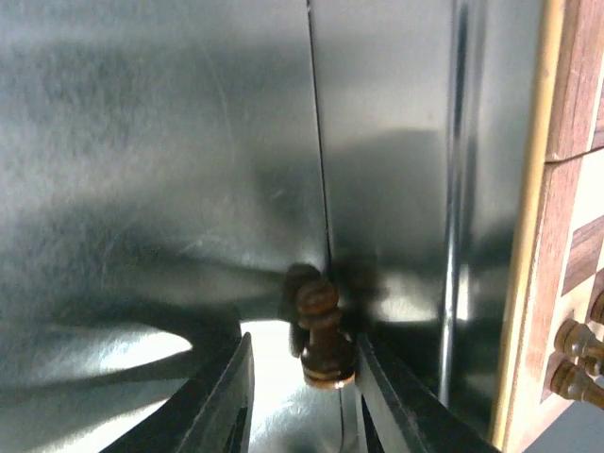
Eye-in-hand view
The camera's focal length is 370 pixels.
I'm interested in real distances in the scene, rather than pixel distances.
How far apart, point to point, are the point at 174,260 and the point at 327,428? 8.4 cm
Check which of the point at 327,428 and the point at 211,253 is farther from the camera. The point at 327,428
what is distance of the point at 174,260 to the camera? 8.2 cm
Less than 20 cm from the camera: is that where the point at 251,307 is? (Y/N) Y
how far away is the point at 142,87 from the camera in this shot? 7.0 cm
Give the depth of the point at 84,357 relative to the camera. 7.7 cm
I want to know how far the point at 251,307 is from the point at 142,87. 5.7 cm
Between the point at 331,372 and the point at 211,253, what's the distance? 4.5 cm
